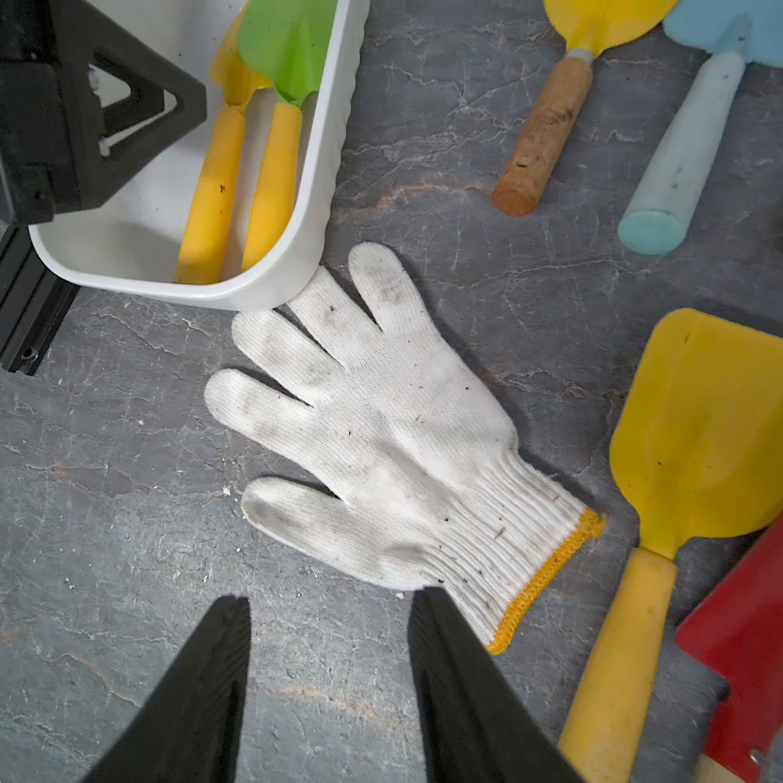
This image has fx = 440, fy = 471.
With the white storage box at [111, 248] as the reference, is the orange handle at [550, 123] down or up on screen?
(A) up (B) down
A
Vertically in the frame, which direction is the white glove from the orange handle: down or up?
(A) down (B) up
A
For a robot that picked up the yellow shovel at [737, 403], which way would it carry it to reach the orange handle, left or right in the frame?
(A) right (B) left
B
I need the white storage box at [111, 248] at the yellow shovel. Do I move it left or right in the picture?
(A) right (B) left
A
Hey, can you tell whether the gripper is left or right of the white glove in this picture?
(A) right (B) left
B
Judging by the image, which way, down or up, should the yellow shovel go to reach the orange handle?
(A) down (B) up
B
